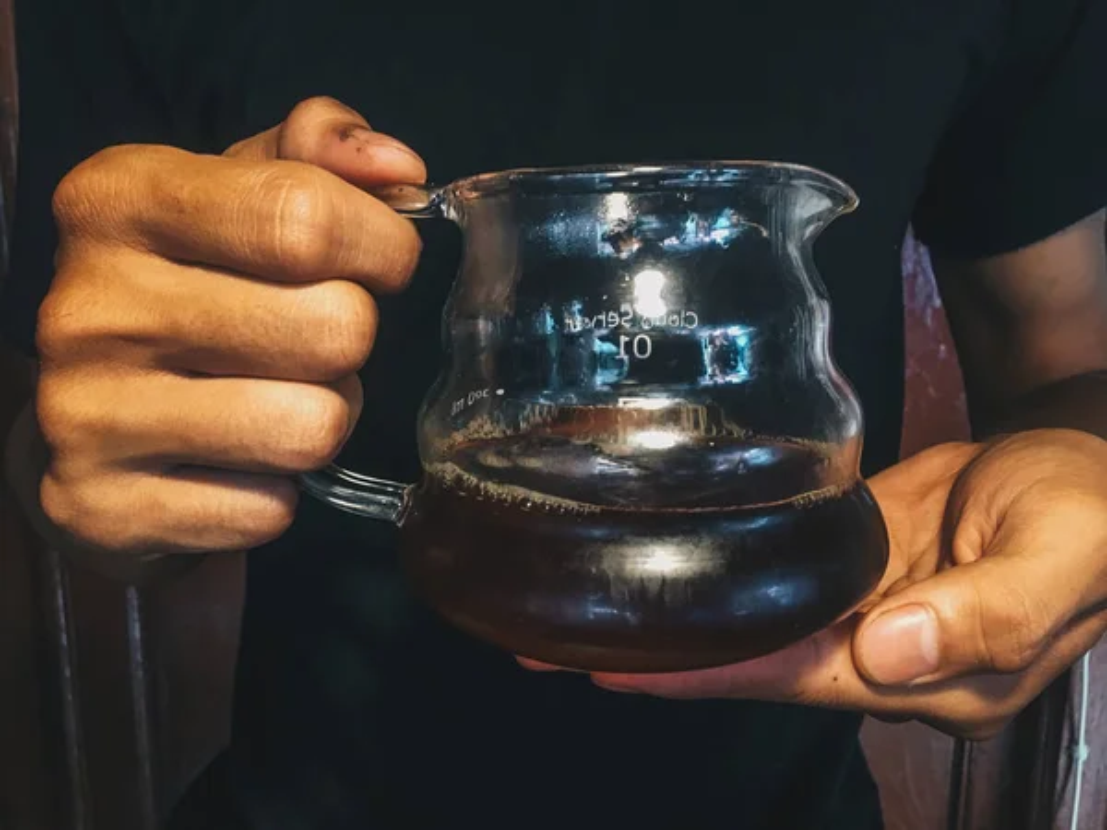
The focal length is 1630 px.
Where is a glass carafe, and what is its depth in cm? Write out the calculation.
Location: (637, 417)
Opposite edges: (626, 666), (642, 168)
Size in pixels = √((642 - 626)² + (666 - 168)²) = 498 px
Actual size ≈ 10.6 cm
Distance from the camera = focal length · actual size / size in pixels = 1630 · 10.6 / 498 = 34.7 cm
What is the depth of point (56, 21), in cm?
45.0
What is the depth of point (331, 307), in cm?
32.9
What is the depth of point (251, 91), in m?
0.437
